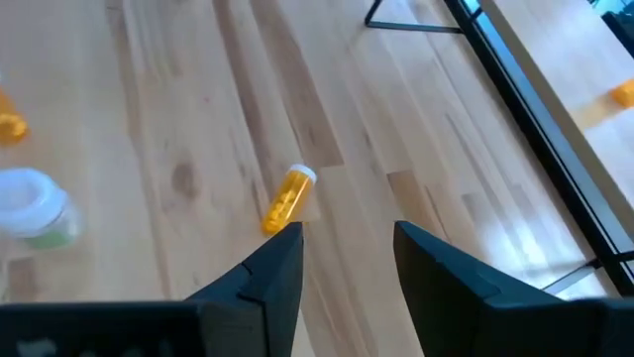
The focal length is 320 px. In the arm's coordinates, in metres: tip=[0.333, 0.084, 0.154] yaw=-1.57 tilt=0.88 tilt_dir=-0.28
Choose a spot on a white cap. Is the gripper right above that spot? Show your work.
White cap: pixel (34, 199)
Spot straight below the gripper: (267, 296)
Gap right in the picture ~ -0.140 m
Gap up in the picture ~ 0.033 m
Picture right, in the arm's axes = (cos(yaw), sin(yaw)) = (cos(-1.57), sin(-1.57)) = (0.001, -1.000)
Picture up, in the arm's axes = (-sin(yaw), cos(yaw)) = (1.000, 0.001)
Move = gap right * picture right + gap up * picture up = -0.140 * (0.001, -1.000) + 0.033 * (1.000, 0.001) = (0.033, 0.140) m
New position = tip + move = (0.333, 0.084) + (0.033, 0.140) = (0.366, 0.224) m
Length of the move = sqrt(0.033**2 + 0.140**2) = 0.144 m
Lined up (within 0.02 m)? 0.144 >= 0.02, so no
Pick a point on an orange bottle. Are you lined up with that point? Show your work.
Orange bottle: pixel (300, 179)
Spot straight below the gripper: (267, 296)
Gap right in the picture ~ 0.018 m
Gap up in the picture ~ 0.096 m
Picture right, in the arm's axes = (cos(yaw), sin(yaw)) = (cos(-1.57), sin(-1.57)) = (0.001, -1.000)
Picture up, in the arm's axes = (-sin(yaw), cos(yaw)) = (1.000, 0.001)
Move = gap right * picture right + gap up * picture up = 0.018 * (0.001, -1.000) + 0.096 * (1.000, 0.001) = (0.096, -0.018) m
New position = tip + move = (0.333, 0.084) + (0.096, -0.018) = (0.429, 0.066) m
Length of the move = sqrt(0.096**2 + (-0.018)**2) = 0.098 m
Lined up (within 0.02 m)? 0.098 >= 0.02, so no
